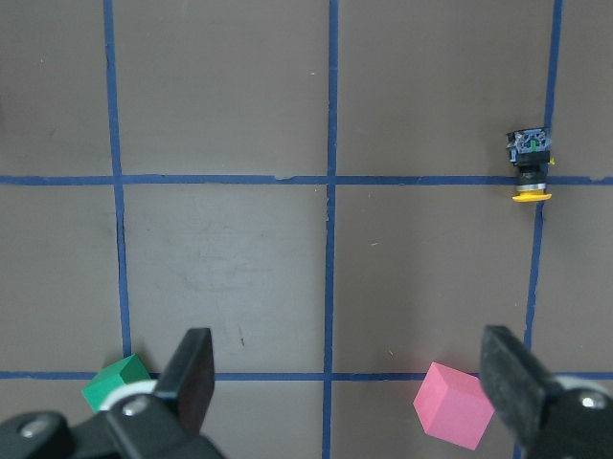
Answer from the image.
Would the green cube near x=128, y=370 be cut away before the middle if you cropped the photo bit by bit from its left side?
yes
In a pixel editor, which arrow, right or left, would you hold to drag a marker placed on the green cube near x=128, y=370 over to the pink cube near x=452, y=405?
right
